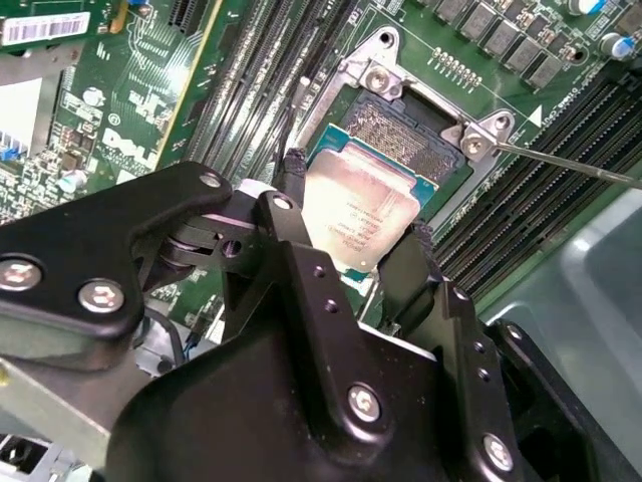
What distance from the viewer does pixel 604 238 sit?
17.0 centimetres

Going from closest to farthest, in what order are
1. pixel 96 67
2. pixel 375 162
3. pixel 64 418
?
1. pixel 64 418
2. pixel 375 162
3. pixel 96 67

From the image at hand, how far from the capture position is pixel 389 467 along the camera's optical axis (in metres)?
0.06

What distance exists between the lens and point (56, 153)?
0.610ft

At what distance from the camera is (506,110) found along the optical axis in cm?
15.4

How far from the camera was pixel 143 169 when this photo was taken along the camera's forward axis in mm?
186

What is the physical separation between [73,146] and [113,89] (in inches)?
1.48

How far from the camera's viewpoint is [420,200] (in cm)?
14.6

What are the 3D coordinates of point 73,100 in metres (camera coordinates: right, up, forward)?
(-0.107, 0.060, 0.171)

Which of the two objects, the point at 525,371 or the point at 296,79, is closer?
the point at 525,371

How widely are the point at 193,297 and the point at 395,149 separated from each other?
14.0 cm

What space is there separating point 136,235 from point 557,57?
0.501ft

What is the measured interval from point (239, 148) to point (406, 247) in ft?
0.27

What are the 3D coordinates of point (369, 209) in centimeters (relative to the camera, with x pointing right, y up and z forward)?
(1.8, 1.1, 14.2)

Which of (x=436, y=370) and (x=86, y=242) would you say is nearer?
(x=86, y=242)

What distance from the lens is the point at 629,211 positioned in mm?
166

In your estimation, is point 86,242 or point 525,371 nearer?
point 86,242

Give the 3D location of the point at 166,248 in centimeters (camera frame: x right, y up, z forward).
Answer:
(-3.7, -0.2, 9.7)

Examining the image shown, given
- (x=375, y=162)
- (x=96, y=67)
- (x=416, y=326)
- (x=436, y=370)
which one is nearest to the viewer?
(x=436, y=370)

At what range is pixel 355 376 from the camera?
66mm

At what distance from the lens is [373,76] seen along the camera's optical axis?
0.482ft

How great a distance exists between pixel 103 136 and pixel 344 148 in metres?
0.12

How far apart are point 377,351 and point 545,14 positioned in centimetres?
13.2
